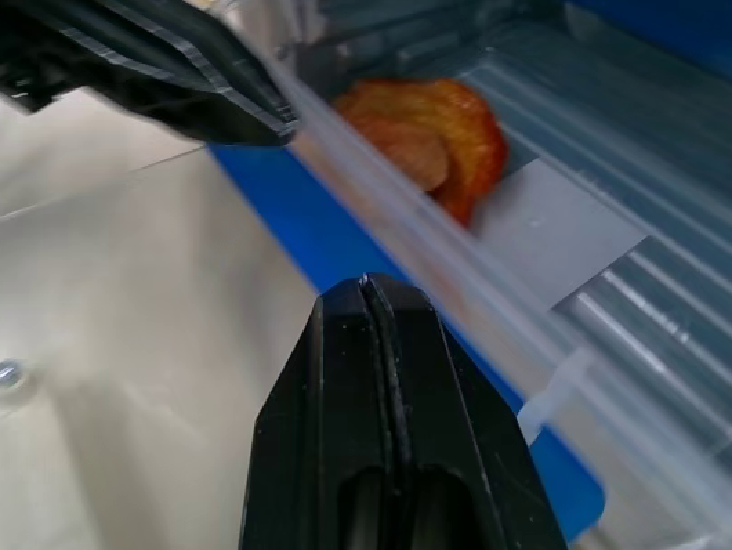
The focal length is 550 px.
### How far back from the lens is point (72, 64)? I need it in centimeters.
Its depth is about 11.6 cm.

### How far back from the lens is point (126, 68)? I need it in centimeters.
Its depth is about 10.7 cm.

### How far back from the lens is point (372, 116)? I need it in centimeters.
Its depth is about 20.7 cm.

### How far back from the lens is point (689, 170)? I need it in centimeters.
Its depth is about 22.1 cm.

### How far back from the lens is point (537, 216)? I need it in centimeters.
Its depth is about 20.9 cm.

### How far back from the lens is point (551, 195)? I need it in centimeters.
Its depth is about 21.6 cm.

